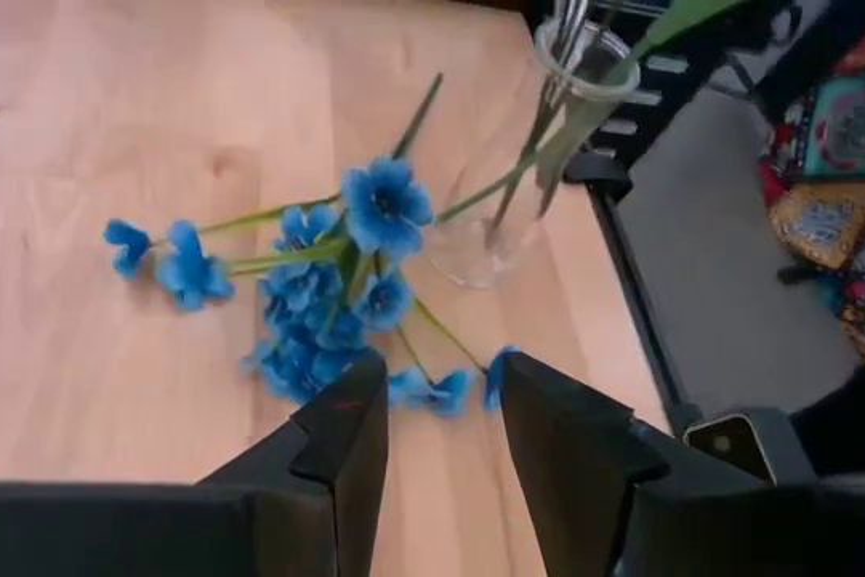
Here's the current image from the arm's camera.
I'm teleoperating. How do I nudge the gripper in its own frame to get to the vase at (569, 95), in mm?
=> right 61 millimetres, up 60 millimetres, forward 133 millimetres
remaining gripper advance to the green stem at (430, 319), in mm?
=> about 178 millimetres
